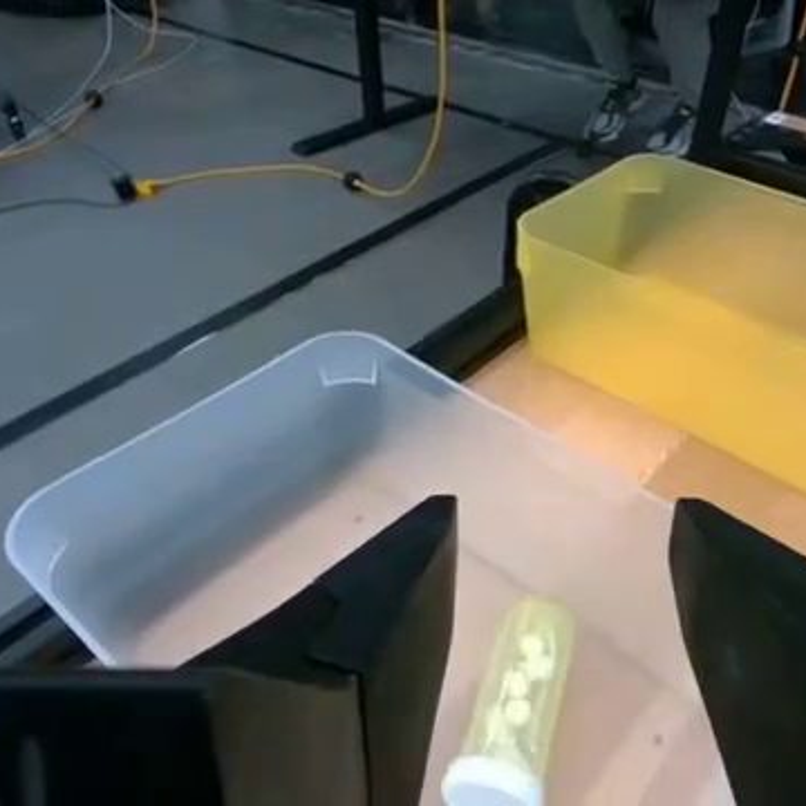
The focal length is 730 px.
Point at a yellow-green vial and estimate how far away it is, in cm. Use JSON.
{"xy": [498, 771], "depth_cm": 18.4}
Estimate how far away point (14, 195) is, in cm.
264.9
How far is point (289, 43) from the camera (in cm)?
391.5
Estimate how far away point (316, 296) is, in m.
2.203
